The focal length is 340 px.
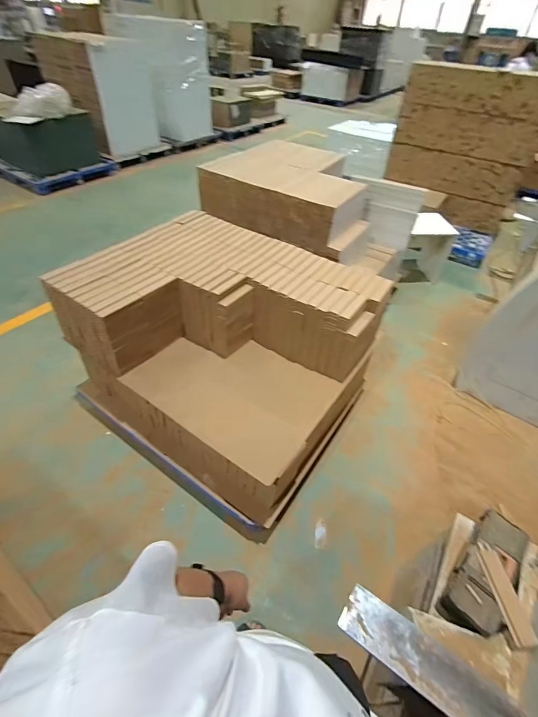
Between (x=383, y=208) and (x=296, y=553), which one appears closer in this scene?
(x=296, y=553)

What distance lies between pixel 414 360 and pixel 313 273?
2.992 ft

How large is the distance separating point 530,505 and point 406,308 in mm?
1259

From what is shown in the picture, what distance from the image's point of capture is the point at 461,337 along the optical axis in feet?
6.442

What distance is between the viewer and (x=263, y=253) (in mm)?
1513

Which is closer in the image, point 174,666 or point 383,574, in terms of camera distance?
point 174,666

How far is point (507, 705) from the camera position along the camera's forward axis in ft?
1.703

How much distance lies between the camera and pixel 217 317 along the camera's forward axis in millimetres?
1394

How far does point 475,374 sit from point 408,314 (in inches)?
21.50

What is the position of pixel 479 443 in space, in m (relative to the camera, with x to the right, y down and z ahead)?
(1.029, 0.413, 1.661)

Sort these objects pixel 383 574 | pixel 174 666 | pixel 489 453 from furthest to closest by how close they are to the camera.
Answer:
1. pixel 489 453
2. pixel 383 574
3. pixel 174 666

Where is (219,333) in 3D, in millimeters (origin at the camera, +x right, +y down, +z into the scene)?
(-210, -107, 1430)

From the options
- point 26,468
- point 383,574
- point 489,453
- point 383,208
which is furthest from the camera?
point 383,208

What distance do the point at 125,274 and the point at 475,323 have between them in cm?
190.6

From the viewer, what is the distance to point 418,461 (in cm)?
162.8

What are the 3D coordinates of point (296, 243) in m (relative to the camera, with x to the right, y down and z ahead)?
(0.142, -0.604, 1.793)

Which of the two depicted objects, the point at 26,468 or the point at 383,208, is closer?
the point at 26,468

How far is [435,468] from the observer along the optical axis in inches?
63.80

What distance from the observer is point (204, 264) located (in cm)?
144.9

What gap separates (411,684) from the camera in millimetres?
533

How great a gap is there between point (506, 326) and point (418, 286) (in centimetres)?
102.8

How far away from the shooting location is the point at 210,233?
5.320 ft

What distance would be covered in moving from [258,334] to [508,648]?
1.204m
